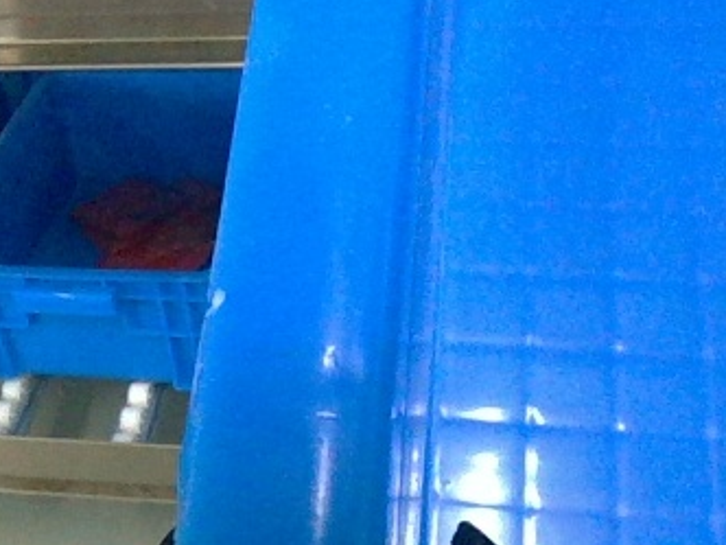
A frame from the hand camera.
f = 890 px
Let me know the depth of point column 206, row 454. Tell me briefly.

Looks like 0.068 meters.

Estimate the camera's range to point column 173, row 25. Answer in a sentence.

Point column 173, row 25 sits about 0.474 meters away.

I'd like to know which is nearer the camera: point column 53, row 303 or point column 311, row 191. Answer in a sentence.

The nearer one is point column 311, row 191.

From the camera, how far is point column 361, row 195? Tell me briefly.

0.077 meters.

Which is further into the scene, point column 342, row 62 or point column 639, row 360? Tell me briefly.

point column 639, row 360

